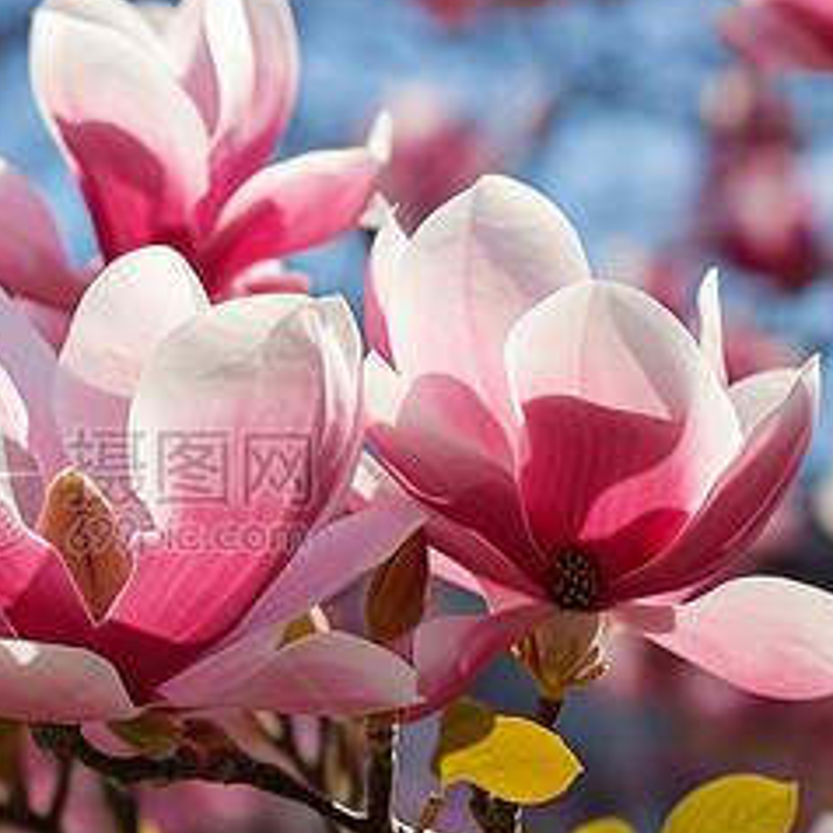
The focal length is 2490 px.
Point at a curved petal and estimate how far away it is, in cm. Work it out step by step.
Position in the image: (239, 456)
Endpoints: (169, 635), (299, 299)
Size in pixels = √((299 - 169)² + (635 - 299)²) = 360 px
Physical size ≈ 7.2 cm
Depth = focal length · physical size / size in pixels = 2490 · 7.2 / 360 = 49.8 cm
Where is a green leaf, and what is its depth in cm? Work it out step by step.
Position in the image: (502, 754)
Endpoints: (439, 733), (575, 775)
Size in pixels = √((575 - 439)² + (775 - 733)²) = 142 px
Physical size ≈ 3.1 cm
Depth = focal length · physical size / size in pixels = 2490 · 3.1 / 142 = 54.4 cm
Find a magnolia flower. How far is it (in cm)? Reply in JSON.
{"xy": [71, 488], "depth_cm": 50.9}
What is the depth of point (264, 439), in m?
0.50
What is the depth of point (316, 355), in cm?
49.7
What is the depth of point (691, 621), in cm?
54.9
